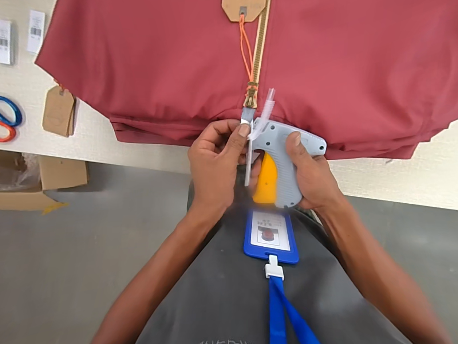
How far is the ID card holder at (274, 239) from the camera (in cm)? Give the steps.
Edges: (243, 246), (296, 246)
True size ≈ 7.7 cm
Size in pixels = 296 - 243 = 53 px
Focal length ≈ 210 px
Depth = focal length × true size / size in pixels = 210 × 7.7 / 53 = 30.5 cm
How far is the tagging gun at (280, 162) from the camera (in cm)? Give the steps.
Edges: (273, 89), (273, 204)
True size ≈ 15.5 cm
Size in pixels = 204 - 89 = 115 px
Depth = focal length × true size / size in pixels = 210 × 15.5 / 115 = 28.3 cm
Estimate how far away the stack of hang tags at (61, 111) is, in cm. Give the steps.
Edges: (62, 87), (57, 134)
True size ≈ 10.7 cm
Size in pixels = √((62 - 57)² + (134 - 87)²) = 47 px
Depth = focal length × true size / size in pixels = 210 × 10.7 / 47 = 47.8 cm
